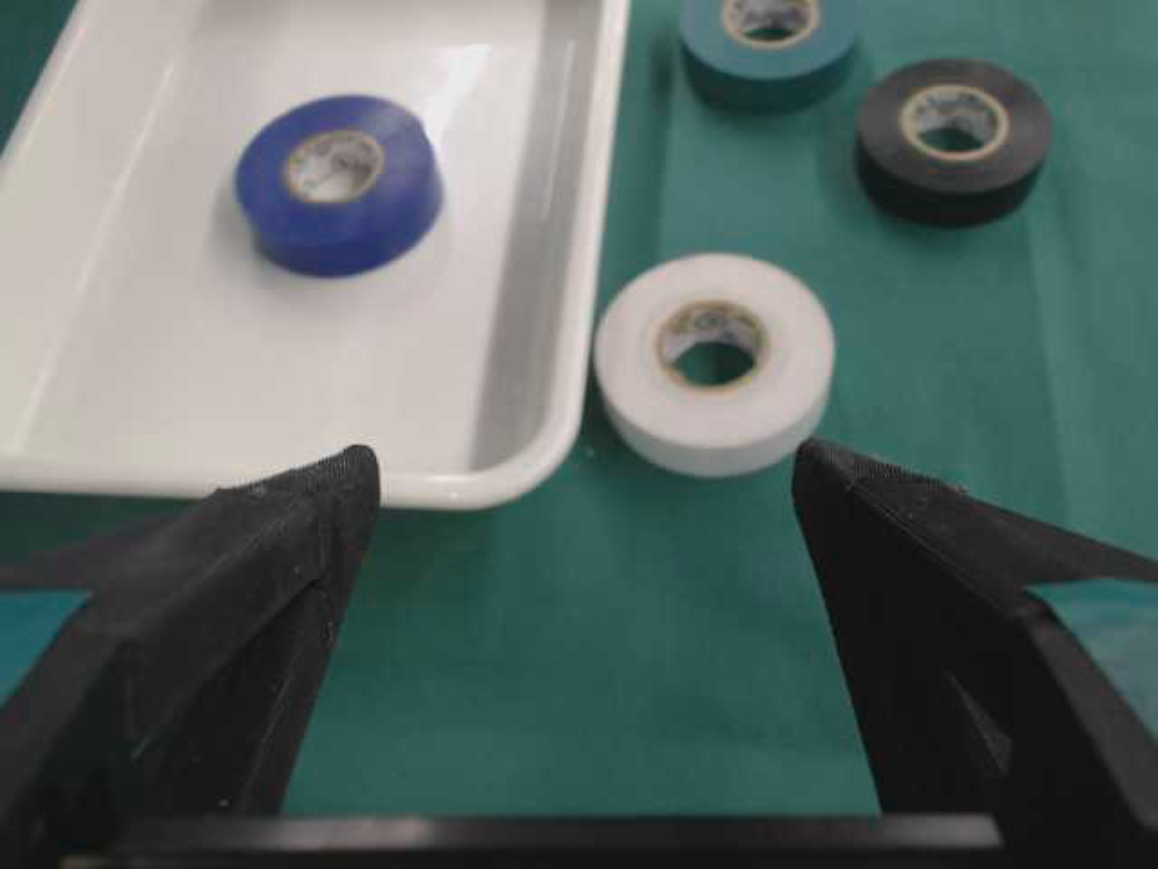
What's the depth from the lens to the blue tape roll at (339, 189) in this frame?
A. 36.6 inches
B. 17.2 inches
B.
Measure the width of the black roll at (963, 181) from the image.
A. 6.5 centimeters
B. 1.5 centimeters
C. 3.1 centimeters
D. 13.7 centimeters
A.
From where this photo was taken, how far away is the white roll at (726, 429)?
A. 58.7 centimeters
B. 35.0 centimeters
B.
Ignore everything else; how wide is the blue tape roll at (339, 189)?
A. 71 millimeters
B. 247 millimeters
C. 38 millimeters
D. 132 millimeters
A.
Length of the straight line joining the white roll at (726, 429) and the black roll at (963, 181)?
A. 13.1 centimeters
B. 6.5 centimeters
A.
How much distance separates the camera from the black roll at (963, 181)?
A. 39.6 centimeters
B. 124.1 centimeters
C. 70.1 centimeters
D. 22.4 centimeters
A.
